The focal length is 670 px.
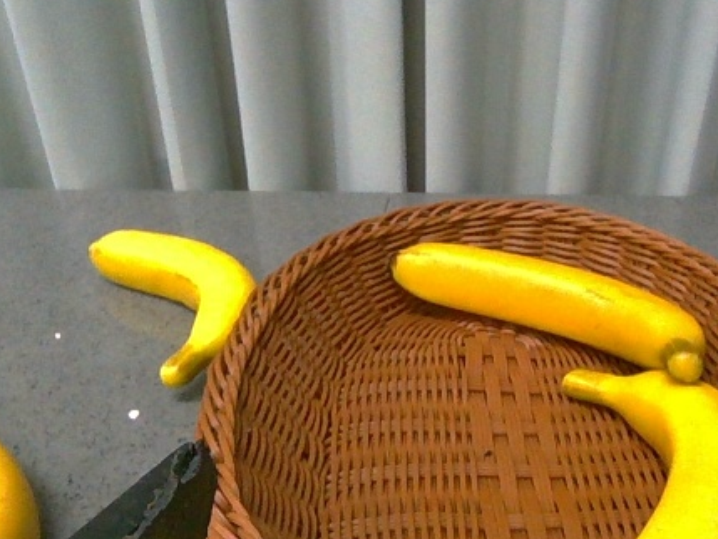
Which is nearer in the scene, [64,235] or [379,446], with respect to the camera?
[379,446]

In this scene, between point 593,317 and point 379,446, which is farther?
point 593,317

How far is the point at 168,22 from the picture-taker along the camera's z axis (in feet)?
2.023

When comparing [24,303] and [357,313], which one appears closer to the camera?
[357,313]

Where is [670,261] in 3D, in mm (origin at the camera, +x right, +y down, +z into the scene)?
(177, -4, 367)

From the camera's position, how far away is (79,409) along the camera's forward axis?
1.218ft

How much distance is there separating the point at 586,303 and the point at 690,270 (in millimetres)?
62

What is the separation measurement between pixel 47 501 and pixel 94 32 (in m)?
0.479

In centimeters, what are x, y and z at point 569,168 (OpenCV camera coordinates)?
(20.6, -9.9, 64.2)

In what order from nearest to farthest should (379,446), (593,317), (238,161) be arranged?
1. (379,446)
2. (593,317)
3. (238,161)

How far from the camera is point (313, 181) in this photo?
69.0 cm

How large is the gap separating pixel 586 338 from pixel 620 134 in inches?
13.92

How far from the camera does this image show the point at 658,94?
0.614m

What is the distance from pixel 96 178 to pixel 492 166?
40.1 centimetres

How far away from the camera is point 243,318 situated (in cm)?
32.4

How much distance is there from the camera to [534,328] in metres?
0.396

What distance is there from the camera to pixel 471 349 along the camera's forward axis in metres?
0.383

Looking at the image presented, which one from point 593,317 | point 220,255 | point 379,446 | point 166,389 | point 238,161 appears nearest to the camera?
point 379,446

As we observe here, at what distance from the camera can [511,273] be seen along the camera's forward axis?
38.0 cm

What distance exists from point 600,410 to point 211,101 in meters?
0.488

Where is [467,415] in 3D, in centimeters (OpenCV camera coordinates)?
(5.6, 7.5, 33.4)

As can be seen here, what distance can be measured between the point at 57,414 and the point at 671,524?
1.015 feet

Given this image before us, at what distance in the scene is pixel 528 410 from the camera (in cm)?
33.3
